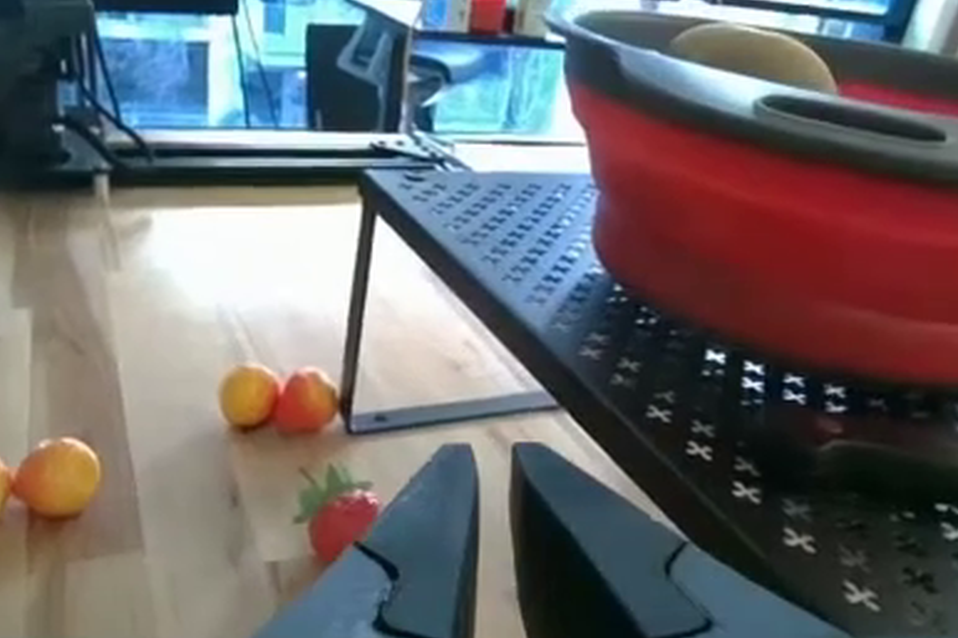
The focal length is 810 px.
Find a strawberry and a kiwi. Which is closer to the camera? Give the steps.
Strawberry: pixel (338, 515), depth ≈ 31.9 cm
Kiwi: pixel (723, 45), depth ≈ 27.0 cm
Depths: 27.0 < 31.9
Closer: kiwi
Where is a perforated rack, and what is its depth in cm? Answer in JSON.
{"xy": [939, 569], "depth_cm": 15.8}
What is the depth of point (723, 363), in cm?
22.8
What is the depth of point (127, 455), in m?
0.376
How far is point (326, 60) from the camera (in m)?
3.524
